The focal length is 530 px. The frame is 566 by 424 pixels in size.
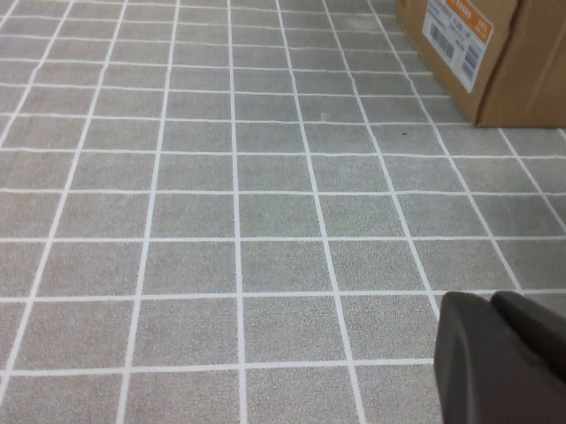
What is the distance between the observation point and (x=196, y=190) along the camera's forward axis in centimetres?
32.2

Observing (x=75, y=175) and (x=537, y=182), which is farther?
(x=537, y=182)

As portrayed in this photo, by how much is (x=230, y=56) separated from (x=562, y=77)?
251 millimetres

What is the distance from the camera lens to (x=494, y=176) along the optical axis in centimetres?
35.6

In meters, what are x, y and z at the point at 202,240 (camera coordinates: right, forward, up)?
(-0.042, 0.292, -0.009)

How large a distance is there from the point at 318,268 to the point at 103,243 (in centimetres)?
11.4

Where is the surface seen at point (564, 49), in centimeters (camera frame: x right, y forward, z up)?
(18.6, 35.4, 11.4)

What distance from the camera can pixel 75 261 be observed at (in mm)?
274

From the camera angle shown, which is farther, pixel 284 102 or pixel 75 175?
pixel 284 102

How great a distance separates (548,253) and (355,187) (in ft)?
0.380

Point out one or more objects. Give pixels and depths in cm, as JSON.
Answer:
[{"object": "printed label", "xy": [456, 36], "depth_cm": 41.1}]

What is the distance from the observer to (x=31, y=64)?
1.357 ft

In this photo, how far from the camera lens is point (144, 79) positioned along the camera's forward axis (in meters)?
0.411

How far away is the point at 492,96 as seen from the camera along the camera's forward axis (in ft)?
1.235

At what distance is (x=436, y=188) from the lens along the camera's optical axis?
341 millimetres

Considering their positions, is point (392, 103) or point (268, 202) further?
point (392, 103)

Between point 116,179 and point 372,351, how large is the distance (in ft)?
0.593

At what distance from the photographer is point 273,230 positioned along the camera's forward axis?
0.302 meters
